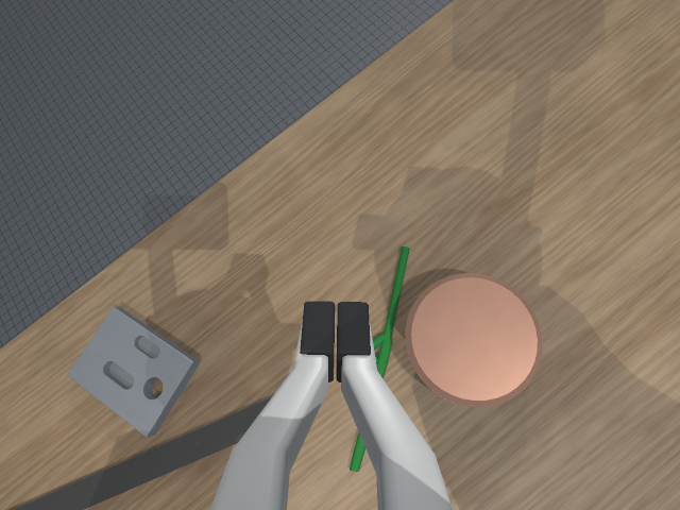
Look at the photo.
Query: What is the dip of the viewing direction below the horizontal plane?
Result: approximately 71°
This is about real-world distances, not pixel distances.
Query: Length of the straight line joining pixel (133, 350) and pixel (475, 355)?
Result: approximately 10 in
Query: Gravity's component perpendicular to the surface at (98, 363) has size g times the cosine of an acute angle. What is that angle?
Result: approximately 2°
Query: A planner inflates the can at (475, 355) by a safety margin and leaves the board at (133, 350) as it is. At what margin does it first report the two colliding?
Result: approximately 6 in
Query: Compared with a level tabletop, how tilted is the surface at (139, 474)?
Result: approximately 0°
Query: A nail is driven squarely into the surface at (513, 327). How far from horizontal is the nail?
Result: approximately 90°
